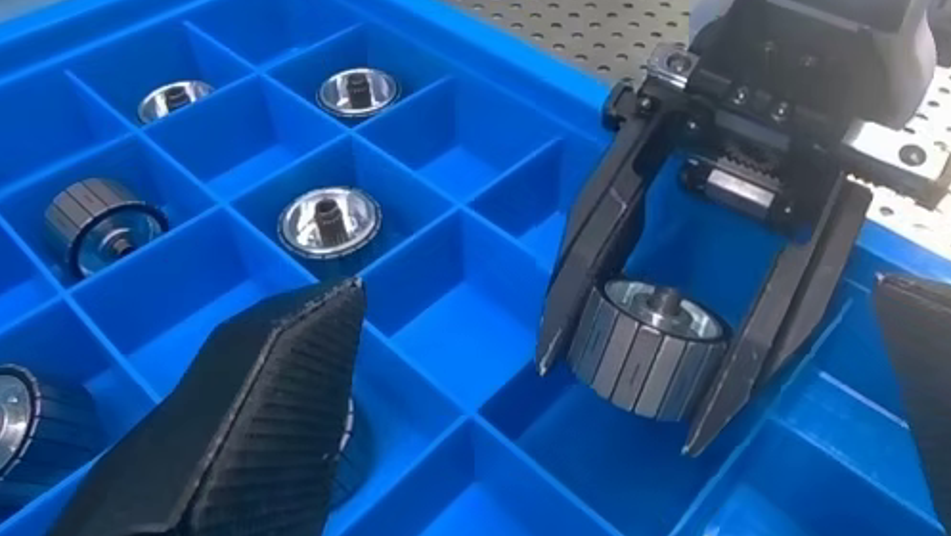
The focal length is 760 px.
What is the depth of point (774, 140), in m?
0.179
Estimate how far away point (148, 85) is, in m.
0.313
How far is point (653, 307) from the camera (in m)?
0.184
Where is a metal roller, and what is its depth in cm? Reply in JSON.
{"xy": [647, 345], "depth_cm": 17.3}
